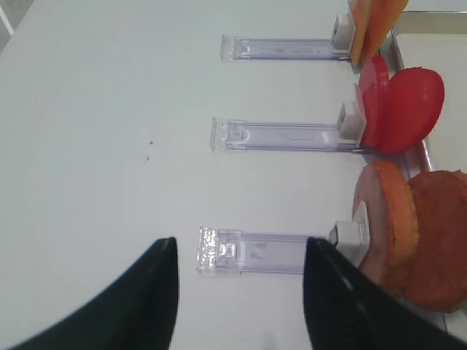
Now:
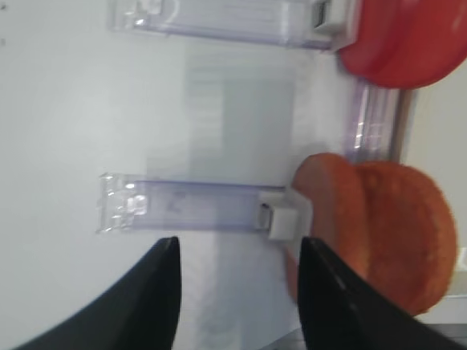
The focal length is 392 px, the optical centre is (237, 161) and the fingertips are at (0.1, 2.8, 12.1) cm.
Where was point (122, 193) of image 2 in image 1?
[216, 240]
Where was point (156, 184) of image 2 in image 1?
[243, 234]
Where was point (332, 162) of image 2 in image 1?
[378, 165]
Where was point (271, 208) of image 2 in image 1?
[336, 225]
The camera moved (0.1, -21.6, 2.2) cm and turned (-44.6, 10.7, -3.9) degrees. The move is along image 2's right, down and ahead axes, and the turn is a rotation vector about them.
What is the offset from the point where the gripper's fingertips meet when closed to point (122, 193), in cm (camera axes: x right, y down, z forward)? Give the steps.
In image 1: (216, 240)
Lens distortion: small
Corrected for the turn = (216, 240) rotated by (44.6, -10.7, 3.9) degrees = (132, -105)
Parallax in y = -105 - 193 = -298 px
Pixels from centre = -105 - 161 = -266 px
Depth = (focal length * move down - pixels from centre * move ahead) / parallax = (392 * (-21.6) - (-266) * 2.2) / (-298) = (-8467.2 - (-585.2)) / (-298) = -7882 / (-298) = 26.4 cm
Right of the camera = (x - centre x) * depth / focal length = (122 - 237) * 26.4 / 392 = -7.7 cm
Down from the camera = (y - centre y) * depth / focal length = (193 - 161) * 26.4 / 392 = 2.2 cm
From the fingertips = (right, down, depth) - fingertips = (-7.7, 2.2, 26.4) - (0.1, 2.8, 12.1) = (-7.8, -0.6, 14.3) cm
Would closing now pinch that exact spot? no
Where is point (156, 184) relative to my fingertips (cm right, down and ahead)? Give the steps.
In image 1: (243, 234)
Lens distortion: small
Corrected for the turn = (243, 234) rotated by (44.6, -10.7, 3.9) degrees = (165, -109)
Parallax in y = -109 - 184 = -293 px
Pixels from centre = -109 - 161 = -270 px
Depth = (focal length * move down - pixels from centre * move ahead) / parallax = (392 * (-21.6) - (-270) * 2.2) / (-293) = (-8467.2 - (-594)) / (-293) = -7873.2 / (-293) = 26.9 cm
Right of the camera = (x - centre x) * depth / focal length = (156 - 237) * 26.9 / 392 = -5.6 cm
Down from the camera = (y - centre y) * depth / focal length = (184 - 161) * 26.9 / 392 = 1.6 cm
From the fingertips = (right, down, depth) - fingertips = (-5.6, 1.6, 26.9) - (0.1, 2.8, 12.1) = (-5.7, -1.2, 14.8) cm
Would closing now pinch that exact spot? no
